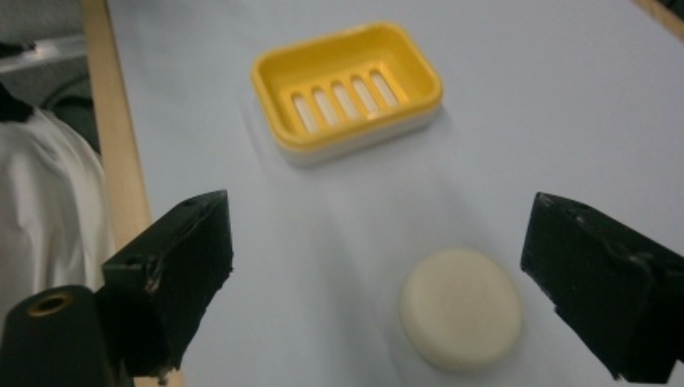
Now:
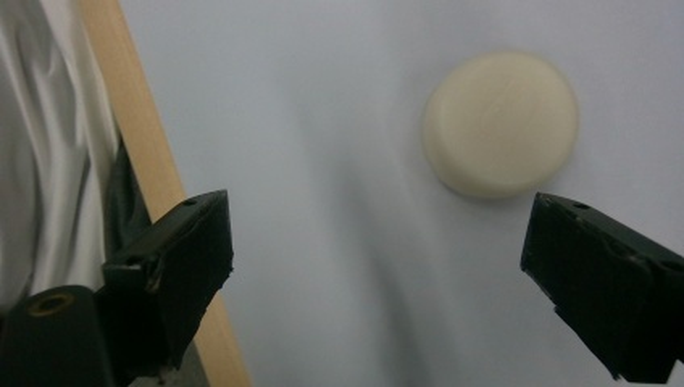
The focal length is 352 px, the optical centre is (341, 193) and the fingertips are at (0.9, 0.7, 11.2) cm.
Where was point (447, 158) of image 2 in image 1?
[424, 335]
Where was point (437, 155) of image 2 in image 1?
[415, 333]
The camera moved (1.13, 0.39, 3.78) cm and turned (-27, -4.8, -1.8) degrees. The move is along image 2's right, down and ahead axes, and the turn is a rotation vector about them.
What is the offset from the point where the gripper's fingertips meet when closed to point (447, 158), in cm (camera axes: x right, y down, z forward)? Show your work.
In image 1: (424, 335)
Lens distortion: small, but there's too little parallax to triangulate reliably
Depth by eye ≈ 15.3 cm
Right of the camera = (x - centre x) * depth / focal length = (447 - 341) * 15.3 / 352 = 4.6 cm
Down from the camera = (y - centre y) * depth / focal length = (158 - 193) * 15.3 / 352 = -1.5 cm
From the fingertips = (right, down, depth) - fingertips = (4.6, -1.5, 15.3) - (0.9, 0.7, 11.2) = (3.7, -2.2, 4.1) cm
Would closing now pinch that exact spot? no
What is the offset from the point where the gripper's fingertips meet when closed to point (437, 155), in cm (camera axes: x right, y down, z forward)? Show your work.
In image 1: (415, 333)
Lens distortion: small, but there's too little parallax to triangulate reliably
Depth by eye ≈ 15.6 cm
Right of the camera = (x - centre x) * depth / focal length = (437 - 341) * 15.6 / 352 = 4.3 cm
Down from the camera = (y - centre y) * depth / focal length = (155 - 193) * 15.6 / 352 = -1.7 cm
From the fingertips = (right, down, depth) - fingertips = (4.3, -1.7, 15.6) - (0.9, 0.7, 11.2) = (3.4, -2.4, 4.4) cm
Would closing now pinch that exact spot? no
